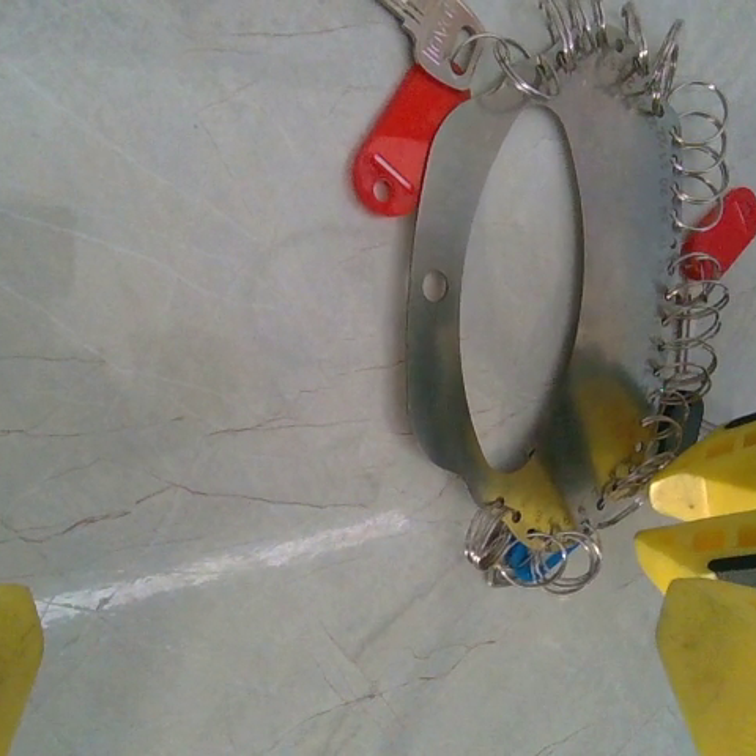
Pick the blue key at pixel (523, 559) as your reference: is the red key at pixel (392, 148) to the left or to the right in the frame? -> left
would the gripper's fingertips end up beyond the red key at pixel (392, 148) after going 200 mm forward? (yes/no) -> Yes
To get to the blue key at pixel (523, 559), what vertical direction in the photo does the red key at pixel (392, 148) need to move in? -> down
